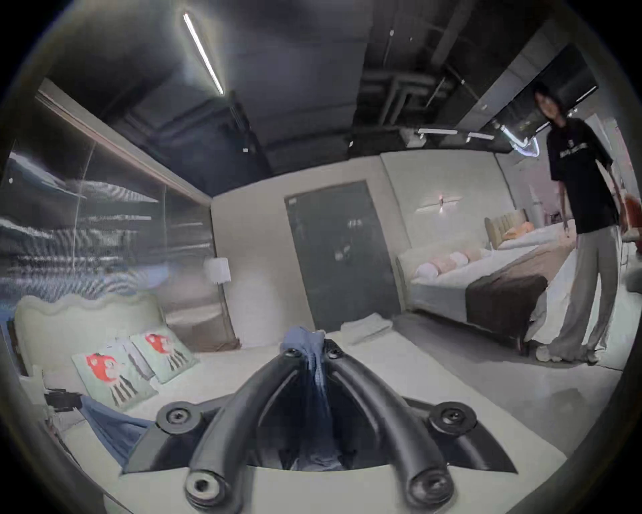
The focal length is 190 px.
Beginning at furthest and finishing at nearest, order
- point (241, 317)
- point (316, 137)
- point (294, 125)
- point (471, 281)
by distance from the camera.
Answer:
point (241, 317) > point (316, 137) > point (294, 125) > point (471, 281)

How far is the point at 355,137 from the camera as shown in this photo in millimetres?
3193

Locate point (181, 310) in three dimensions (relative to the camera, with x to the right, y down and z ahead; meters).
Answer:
(-1.618, 0.606, 1.771)

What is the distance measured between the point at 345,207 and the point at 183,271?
260.1 centimetres

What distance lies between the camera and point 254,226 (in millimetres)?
3030

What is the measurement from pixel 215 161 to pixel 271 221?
191.3 centimetres

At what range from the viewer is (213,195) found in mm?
3096

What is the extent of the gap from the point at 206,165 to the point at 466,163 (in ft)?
18.460

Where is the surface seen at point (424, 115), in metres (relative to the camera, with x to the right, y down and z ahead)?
(2.347, -3.243, 3.109)

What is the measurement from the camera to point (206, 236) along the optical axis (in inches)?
109.31

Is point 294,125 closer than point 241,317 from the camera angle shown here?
Yes

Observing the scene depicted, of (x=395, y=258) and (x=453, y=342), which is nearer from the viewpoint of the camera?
(x=453, y=342)

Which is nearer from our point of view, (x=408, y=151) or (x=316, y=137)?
(x=316, y=137)

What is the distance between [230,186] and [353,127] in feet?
7.736

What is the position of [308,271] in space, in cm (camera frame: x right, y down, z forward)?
(-19.8, 21.6, 296.4)

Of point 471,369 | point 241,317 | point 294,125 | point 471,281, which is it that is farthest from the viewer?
point 241,317

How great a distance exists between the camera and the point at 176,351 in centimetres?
99.4

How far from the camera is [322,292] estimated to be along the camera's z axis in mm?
2938

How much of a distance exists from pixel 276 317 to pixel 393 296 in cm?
192.4

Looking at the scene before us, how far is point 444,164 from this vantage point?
122.04 inches

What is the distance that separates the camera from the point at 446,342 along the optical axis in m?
1.475

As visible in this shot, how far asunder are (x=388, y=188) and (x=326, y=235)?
1.403 metres

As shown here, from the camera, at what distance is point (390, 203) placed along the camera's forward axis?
120.23 inches
